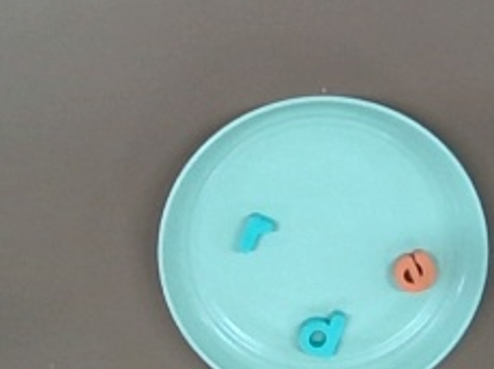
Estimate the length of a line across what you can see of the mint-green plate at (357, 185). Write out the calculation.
Real size: about 19.8 cm
Edges: (160, 252), (486, 252)
Size in pixels = 486 - 160 = 326 px
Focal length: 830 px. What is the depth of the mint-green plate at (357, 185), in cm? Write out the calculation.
Distance = focal length * real size / size in pixels = 830 * 19.8 / 326 = 50.4 cm
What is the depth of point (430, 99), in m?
0.501
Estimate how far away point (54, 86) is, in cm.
50.6
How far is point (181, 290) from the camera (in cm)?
51.9
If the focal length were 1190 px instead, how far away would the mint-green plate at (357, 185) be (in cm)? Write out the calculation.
Distance = focal length * real size / size in pixels = 1190 * 19.8 / 326 = 72.3 cm
